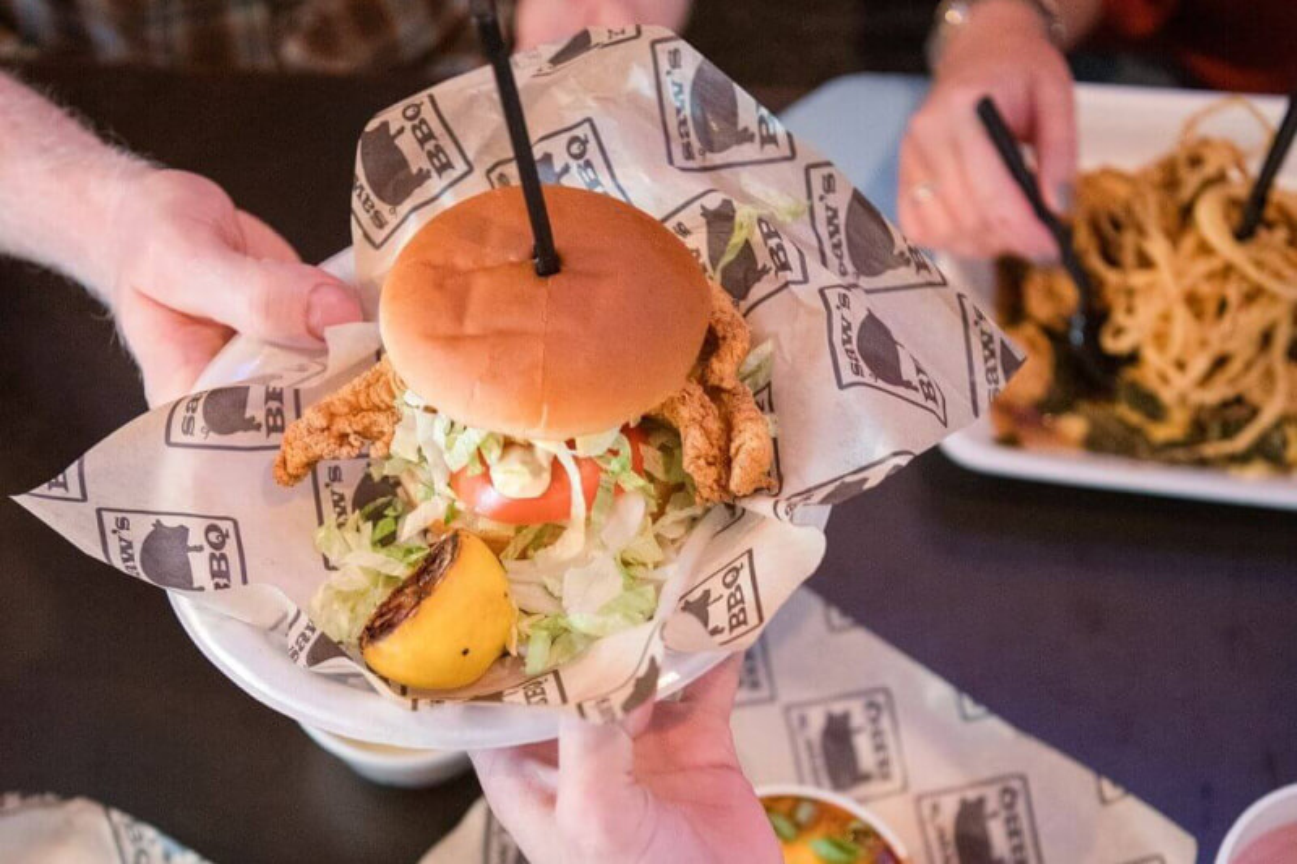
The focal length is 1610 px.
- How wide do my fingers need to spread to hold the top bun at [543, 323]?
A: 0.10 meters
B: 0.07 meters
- A
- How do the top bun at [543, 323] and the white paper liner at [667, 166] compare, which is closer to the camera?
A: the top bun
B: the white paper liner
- A
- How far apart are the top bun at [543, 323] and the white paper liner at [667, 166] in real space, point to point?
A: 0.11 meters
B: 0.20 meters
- A
